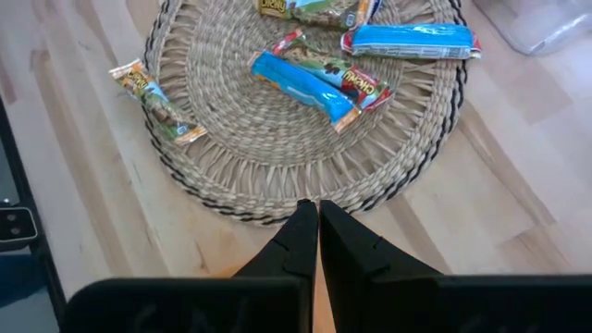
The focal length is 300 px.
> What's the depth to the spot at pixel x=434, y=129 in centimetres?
29.1 cm
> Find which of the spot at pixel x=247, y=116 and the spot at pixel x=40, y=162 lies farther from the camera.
the spot at pixel x=40, y=162
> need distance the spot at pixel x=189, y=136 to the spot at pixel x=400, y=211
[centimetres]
23.6 cm
